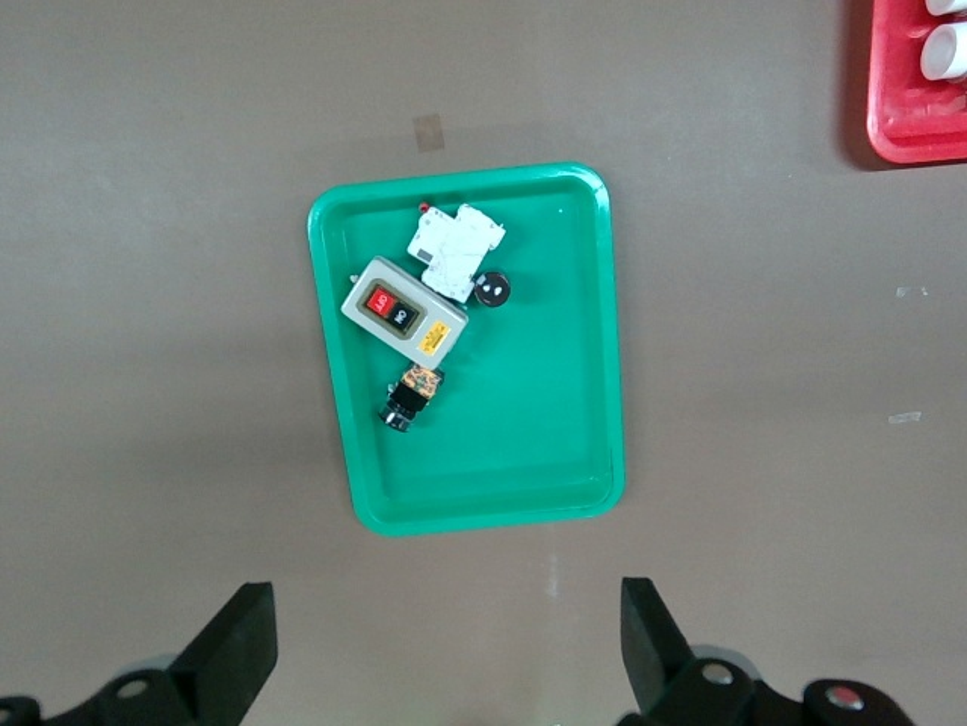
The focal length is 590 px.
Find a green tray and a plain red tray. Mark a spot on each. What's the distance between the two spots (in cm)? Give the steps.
Green tray: at (515, 445), depth ≈ 58.4 cm
Plain red tray: at (914, 114), depth ≈ 51.4 cm
Difference across the image ≈ 46.1 cm
Depth difference = 58.4 - 51.4 = 7.0 cm
Total distance = √(difference across the image² + depth difference²) = √(46.1² + 7.0²) = 46.6 cm
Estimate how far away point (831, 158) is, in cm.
52.4
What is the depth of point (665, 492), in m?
0.60
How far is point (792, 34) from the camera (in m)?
0.50
